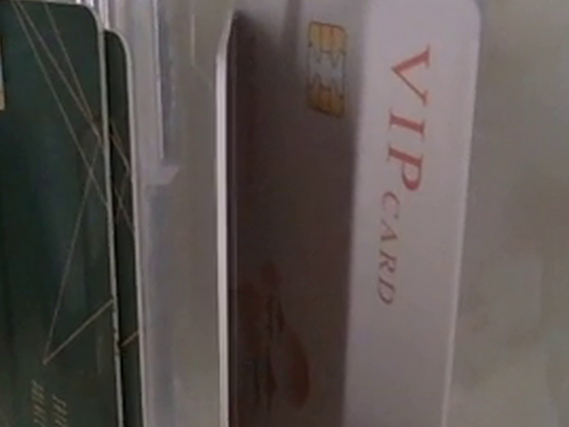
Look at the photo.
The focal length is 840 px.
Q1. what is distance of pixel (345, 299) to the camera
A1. 4.2 in

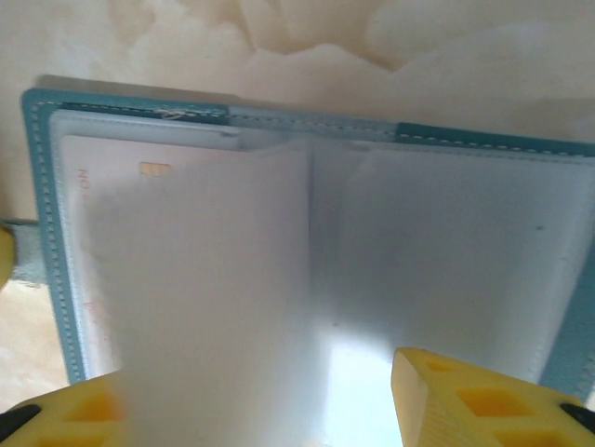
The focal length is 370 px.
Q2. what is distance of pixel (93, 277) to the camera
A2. 4.7 in

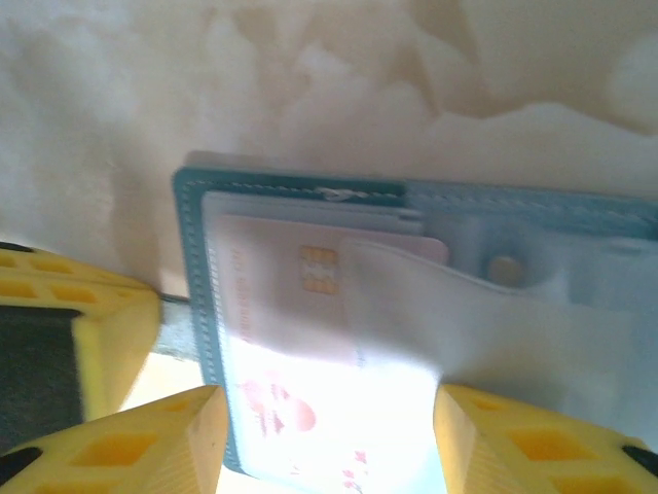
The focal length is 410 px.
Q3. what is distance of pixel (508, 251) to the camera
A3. 3.1 in

